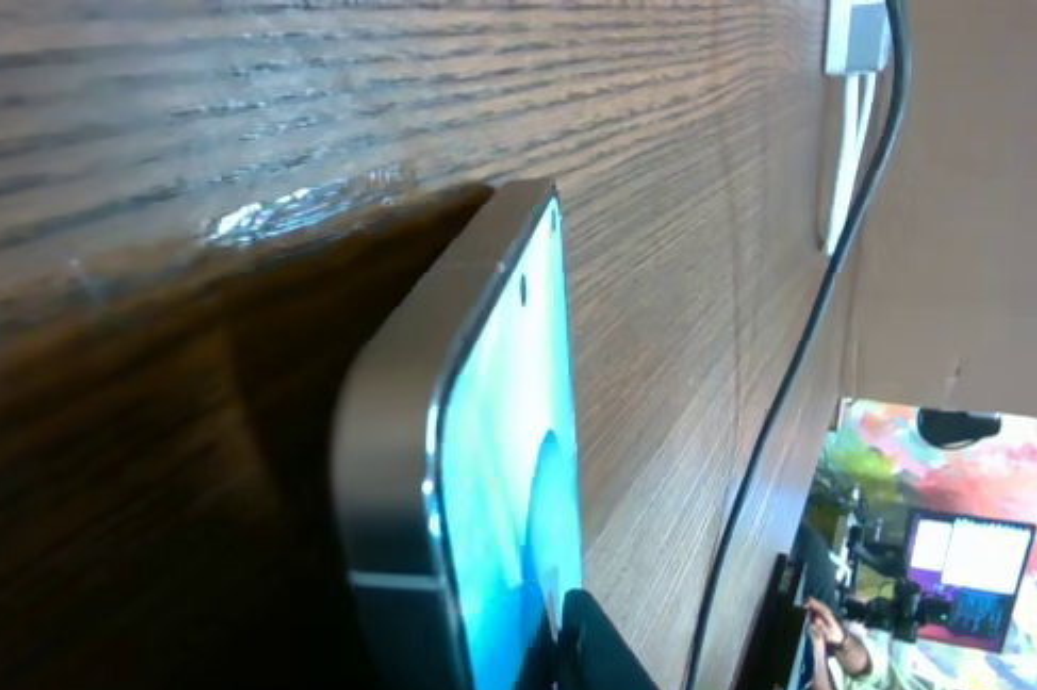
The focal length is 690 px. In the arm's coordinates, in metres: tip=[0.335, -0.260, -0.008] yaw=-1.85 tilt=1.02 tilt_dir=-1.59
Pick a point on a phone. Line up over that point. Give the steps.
Phone: pixel (454, 422)
Spot straight below the gripper: (428, 606)
Error right in the image ≈ -0.032 m (measured parallel to the ground, though from here the point appears right of the landing spot)
Error up in the image ≈ 0.041 m
Image right, in the arm's axes = (cos(yaw), sin(yaw)) = (cos(-1.85), sin(-1.85)) = (-0.276, -0.961)
Image up, in the arm's axes = (-sin(yaw), cos(yaw)) = (0.961, -0.276)
Move = error right * image right + error up * image up = -0.032 * (-0.276, -0.961) + 0.041 * (0.961, -0.276) = (0.048, 0.019) m
Target = tip + move = (0.335, -0.260) + (0.048, 0.019) = (0.383, -0.241) m
Distance to move = sqrt(0.048^2 + 0.019^2) = 0.052 m
Lined up before moving (within 0.02 m)? 0.052 >= 0.02, so no
